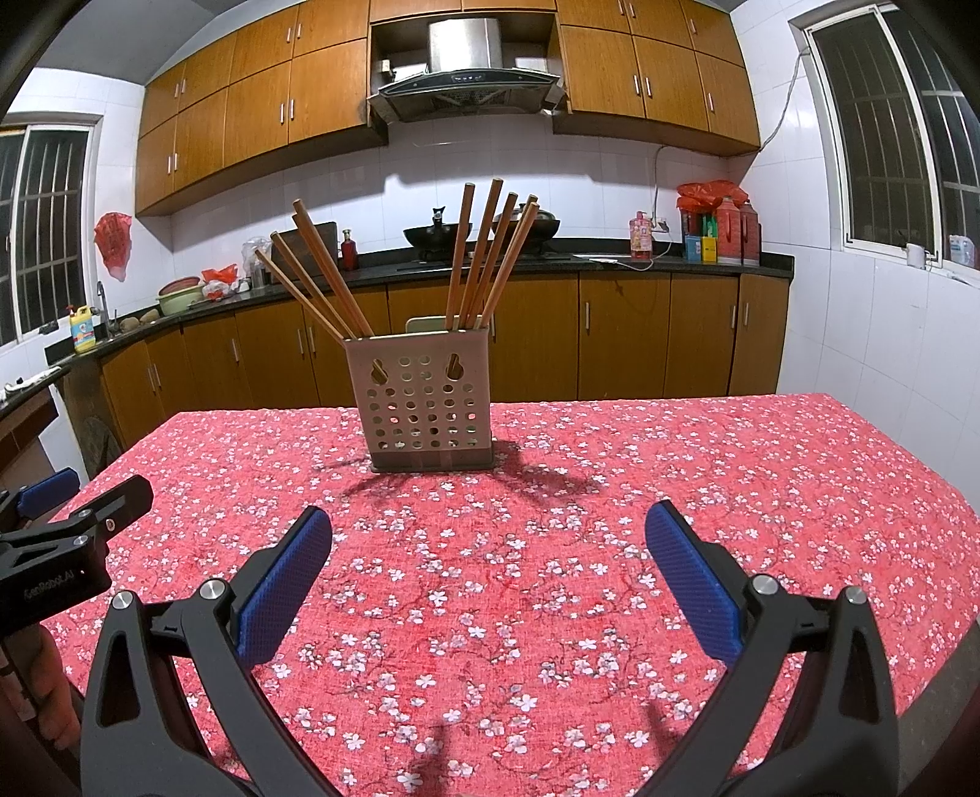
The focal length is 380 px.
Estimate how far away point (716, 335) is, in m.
1.508
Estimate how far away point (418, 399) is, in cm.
34.8
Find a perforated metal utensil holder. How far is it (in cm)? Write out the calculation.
Pixel: (423, 411)
Edge pixels: (357, 404), (489, 398)
Size in the image = √((489 − 357)² + (404 − 398)²) = 132 px
Physical size ≈ 12.8 cm
Distance = focal length × physical size ÷ size in the image = 380 × 12.8 ÷ 132 = 36.8 cm
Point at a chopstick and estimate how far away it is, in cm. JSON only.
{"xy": [301, 217], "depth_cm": 24.1}
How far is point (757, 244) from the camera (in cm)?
154.0
